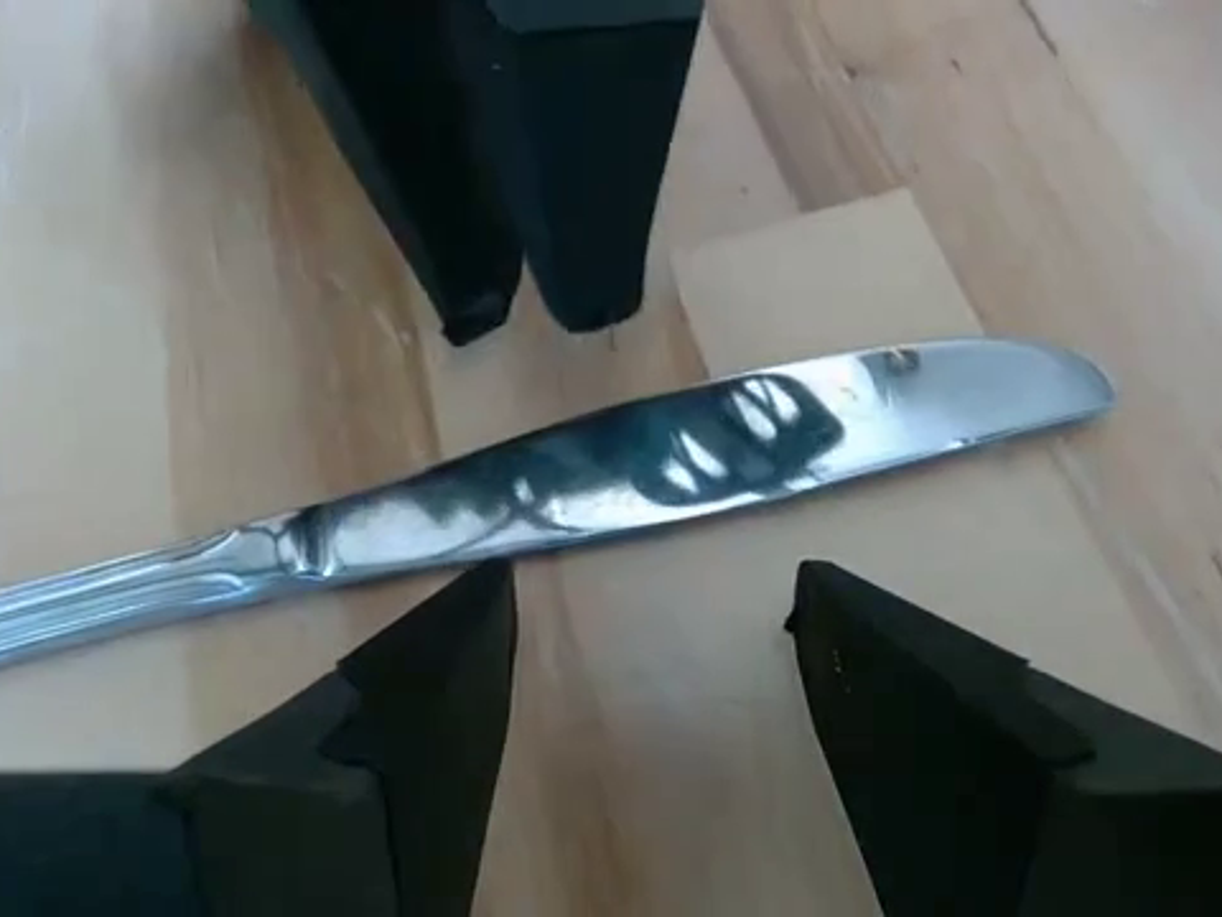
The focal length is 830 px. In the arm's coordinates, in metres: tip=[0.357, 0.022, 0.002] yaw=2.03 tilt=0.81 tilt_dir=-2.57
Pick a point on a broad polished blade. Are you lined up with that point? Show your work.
Broad polished blade: pixel (731, 444)
Where the gripper would land if it went straight down: (671, 631)
Offset right in the image ≈ 0.010 m
Offset up in the image ≈ 0.025 m
Image right, in the arm's axes = (cos(yaw), sin(yaw)) = (cos(2.03), sin(2.03)) = (-0.443, 0.896)
Image up, in the arm's axes = (-sin(yaw), cos(yaw)) = (-0.896, -0.443)
Move = offset right × image right + offset up × image up = 0.010 × (-0.443, 0.896) + 0.025 × (-0.896, -0.443) = (-0.027, -0.002) m
Target = tip + move = (0.357, 0.022) + (-0.027, -0.002) = (0.330, 0.020) m
Distance to move = √((-0.027)² + (-0.002)²) = 0.027 m
Lined up (within 0.02 m)? 0.027 ≥ 0.02, so no
